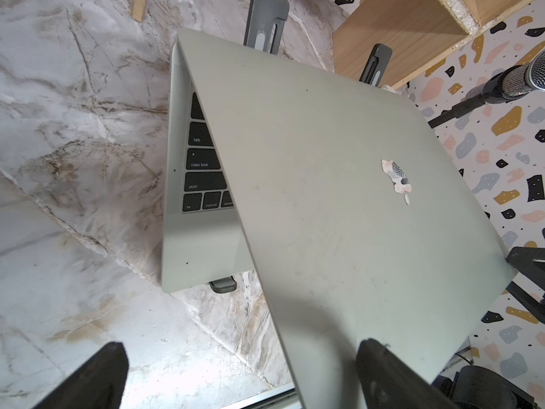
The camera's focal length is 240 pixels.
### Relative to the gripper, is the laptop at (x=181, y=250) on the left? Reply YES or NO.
YES

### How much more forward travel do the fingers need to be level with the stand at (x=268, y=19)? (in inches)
5.9 inches

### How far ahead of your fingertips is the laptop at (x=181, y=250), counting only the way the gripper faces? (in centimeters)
13.2 centimeters

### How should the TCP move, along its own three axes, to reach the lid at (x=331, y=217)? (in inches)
1.8 inches right, 1.2 inches up, 2.1 inches forward

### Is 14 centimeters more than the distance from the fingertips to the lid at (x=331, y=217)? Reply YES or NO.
YES

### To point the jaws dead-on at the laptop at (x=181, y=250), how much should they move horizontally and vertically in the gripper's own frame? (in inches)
2.4 inches left, 1.7 inches down

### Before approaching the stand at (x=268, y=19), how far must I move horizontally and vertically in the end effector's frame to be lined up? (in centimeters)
1.7 centimeters right, 13.0 centimeters up

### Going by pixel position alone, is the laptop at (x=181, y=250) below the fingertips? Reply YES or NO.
NO

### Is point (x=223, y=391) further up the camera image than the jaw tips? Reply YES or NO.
NO

